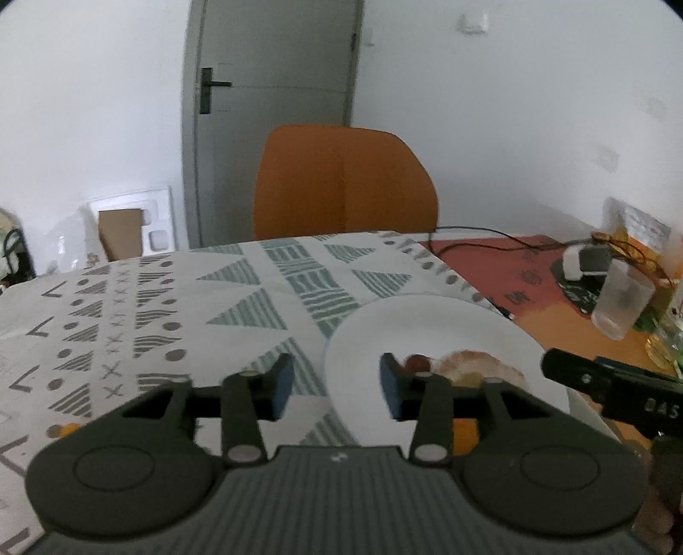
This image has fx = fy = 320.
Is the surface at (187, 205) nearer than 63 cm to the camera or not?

No

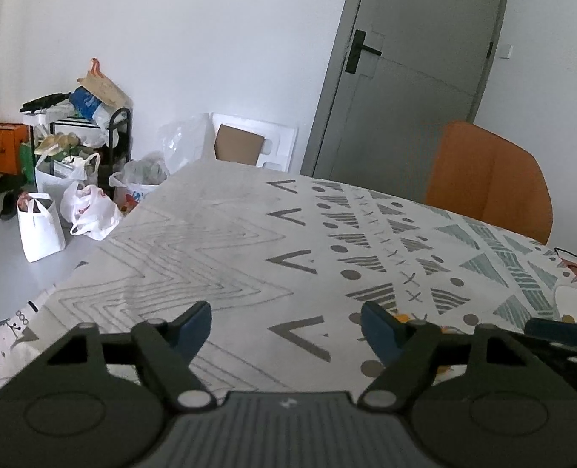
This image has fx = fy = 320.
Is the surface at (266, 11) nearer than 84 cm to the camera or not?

No

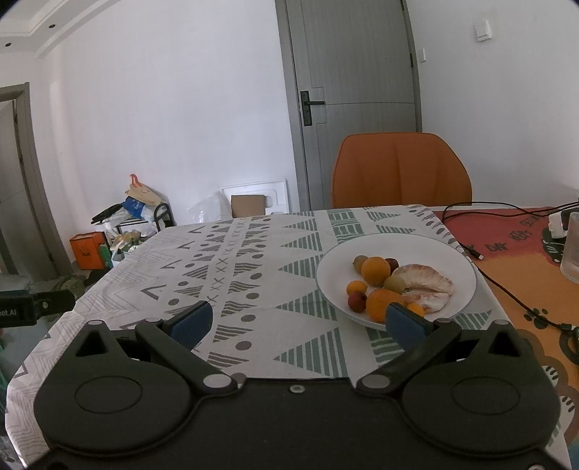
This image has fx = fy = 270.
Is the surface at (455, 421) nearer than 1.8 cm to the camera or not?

No

